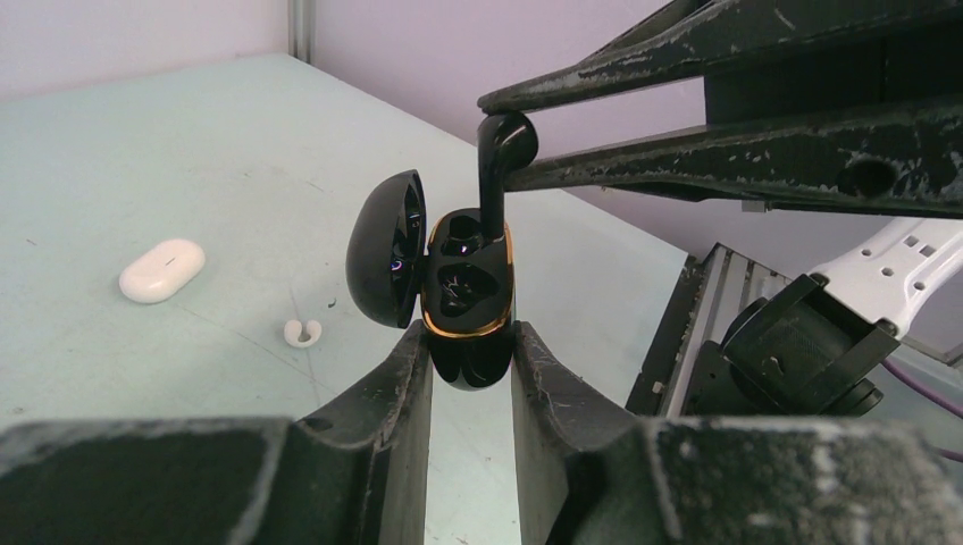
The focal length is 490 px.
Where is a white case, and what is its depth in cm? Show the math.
Location: (161, 269)
Edge pixels: (146, 252), (178, 290)
Size in pixels = sqrt((178 - 146)^2 + (290 - 252)^2) = 50 px
Physical size ≈ 4.0 cm
Distance from the camera = focal length * physical size / size in pixels = 490 * 4.0 / 50 = 39.2 cm
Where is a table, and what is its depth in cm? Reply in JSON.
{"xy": [172, 149], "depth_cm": 52.2}
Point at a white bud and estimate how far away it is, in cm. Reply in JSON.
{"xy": [301, 332], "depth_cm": 37.9}
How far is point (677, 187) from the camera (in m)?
0.11
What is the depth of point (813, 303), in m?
0.32
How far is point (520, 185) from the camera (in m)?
0.12
